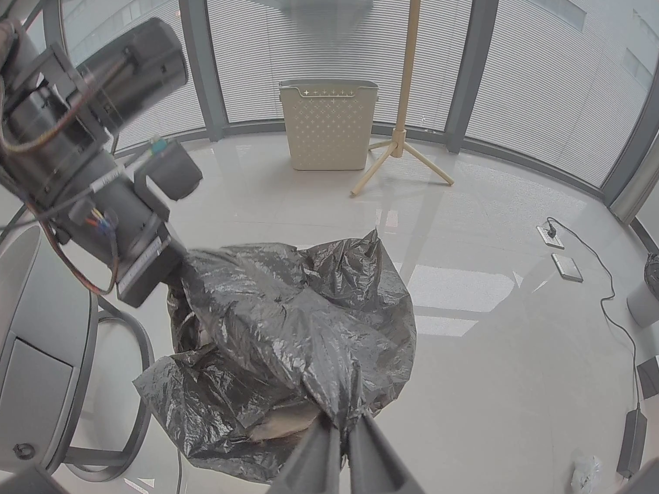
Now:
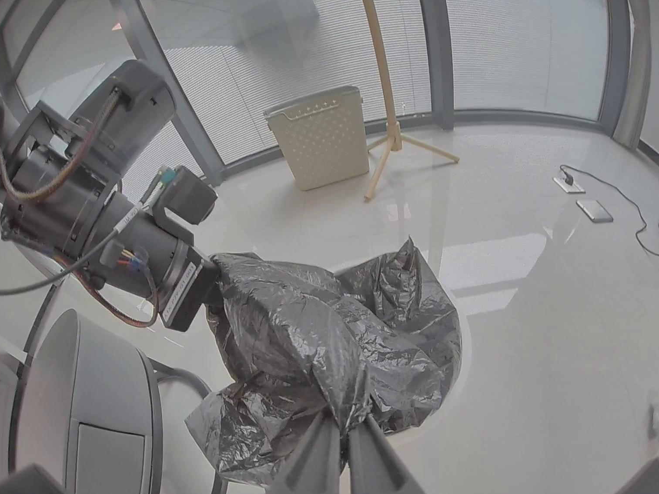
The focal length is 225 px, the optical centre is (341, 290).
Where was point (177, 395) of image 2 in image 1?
[117, 338]
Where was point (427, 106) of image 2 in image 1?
[441, 125]
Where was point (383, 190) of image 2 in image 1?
[371, 190]
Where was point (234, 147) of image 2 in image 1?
[244, 108]
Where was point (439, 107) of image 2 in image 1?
[451, 129]
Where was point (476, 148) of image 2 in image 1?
[474, 178]
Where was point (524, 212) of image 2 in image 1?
[499, 249]
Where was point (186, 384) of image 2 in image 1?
[128, 329]
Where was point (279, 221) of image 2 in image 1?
[263, 192]
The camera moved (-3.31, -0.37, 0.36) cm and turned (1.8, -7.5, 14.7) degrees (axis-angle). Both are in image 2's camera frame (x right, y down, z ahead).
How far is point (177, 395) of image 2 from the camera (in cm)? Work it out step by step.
Match in image 1: (117, 338)
Lens distortion: too large to triangulate
Estimated depth ~ 52.0 cm
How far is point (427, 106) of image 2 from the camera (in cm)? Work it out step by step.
Match in image 1: (441, 125)
Lens distortion: too large to triangulate
Estimated depth ~ 106.6 cm
